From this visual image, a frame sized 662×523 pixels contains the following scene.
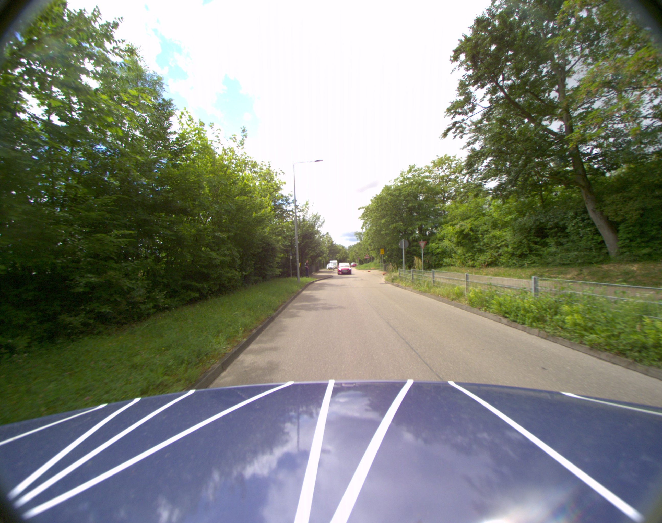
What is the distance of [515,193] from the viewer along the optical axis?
15.3 meters

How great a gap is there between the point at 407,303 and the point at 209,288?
24.6ft

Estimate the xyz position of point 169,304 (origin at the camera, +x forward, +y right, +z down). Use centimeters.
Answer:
(697, -489, 122)

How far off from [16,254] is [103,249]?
951 mm

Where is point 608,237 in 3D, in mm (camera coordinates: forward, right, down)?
(10247, 12158, -1169)

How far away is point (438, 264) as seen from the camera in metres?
23.8

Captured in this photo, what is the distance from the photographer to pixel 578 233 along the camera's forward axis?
11.2 meters

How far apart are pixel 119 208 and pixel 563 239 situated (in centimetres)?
1859

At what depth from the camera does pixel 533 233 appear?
45.4 feet

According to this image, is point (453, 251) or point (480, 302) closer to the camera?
point (480, 302)

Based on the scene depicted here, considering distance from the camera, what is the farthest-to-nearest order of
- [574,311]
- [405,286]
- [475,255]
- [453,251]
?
[453,251], [475,255], [405,286], [574,311]

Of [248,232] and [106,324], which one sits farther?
[248,232]

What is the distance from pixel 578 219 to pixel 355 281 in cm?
1374

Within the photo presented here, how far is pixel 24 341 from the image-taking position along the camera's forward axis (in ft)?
12.5

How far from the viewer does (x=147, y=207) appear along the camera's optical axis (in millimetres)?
5920

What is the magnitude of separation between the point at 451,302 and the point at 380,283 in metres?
9.72

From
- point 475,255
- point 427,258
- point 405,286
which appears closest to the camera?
point 405,286

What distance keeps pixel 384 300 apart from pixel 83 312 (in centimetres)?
872

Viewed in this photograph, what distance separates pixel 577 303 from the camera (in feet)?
14.5

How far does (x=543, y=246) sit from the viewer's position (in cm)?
1383

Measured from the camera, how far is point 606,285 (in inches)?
362

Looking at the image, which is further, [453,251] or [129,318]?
[453,251]

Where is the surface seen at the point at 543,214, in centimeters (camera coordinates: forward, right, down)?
(1345, 1224, -289)
